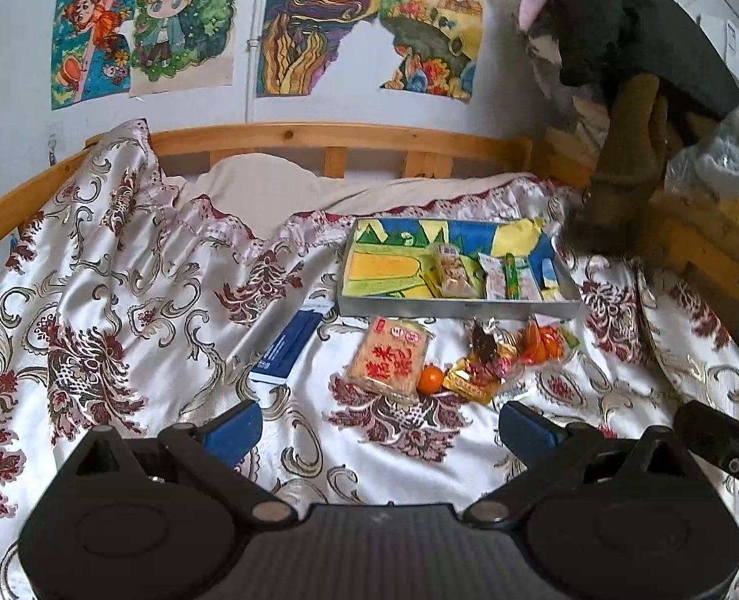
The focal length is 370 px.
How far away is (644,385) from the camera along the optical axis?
1.301 ft

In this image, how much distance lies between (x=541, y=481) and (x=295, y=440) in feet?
0.95

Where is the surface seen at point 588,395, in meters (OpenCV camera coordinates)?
(0.274, 0.118, 0.397)

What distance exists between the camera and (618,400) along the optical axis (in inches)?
14.71

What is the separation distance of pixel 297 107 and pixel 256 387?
26.41 inches

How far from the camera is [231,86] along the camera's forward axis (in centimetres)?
70.5

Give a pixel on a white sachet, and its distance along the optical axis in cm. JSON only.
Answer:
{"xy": [496, 278], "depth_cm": 55.9}

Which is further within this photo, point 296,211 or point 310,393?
point 296,211

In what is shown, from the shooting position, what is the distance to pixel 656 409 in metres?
0.36

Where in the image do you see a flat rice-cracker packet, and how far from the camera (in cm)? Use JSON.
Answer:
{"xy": [390, 356], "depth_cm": 41.6}

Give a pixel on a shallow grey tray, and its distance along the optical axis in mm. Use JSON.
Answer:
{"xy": [459, 308], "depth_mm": 493}

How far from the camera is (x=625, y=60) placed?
0.42 metres

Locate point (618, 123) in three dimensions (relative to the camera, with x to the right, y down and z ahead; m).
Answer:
(0.430, -0.315, 0.486)

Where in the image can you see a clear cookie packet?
[454,271]

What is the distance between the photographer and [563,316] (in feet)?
1.61

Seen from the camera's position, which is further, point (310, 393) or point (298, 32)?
point (298, 32)

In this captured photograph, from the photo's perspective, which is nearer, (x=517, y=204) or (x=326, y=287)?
(x=326, y=287)

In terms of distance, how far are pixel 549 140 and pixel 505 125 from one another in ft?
0.42

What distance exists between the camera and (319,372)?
40.3 cm

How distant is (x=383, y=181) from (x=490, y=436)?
66.7cm

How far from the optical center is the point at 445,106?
0.83m

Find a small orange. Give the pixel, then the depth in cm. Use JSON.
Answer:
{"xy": [431, 380], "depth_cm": 40.6}
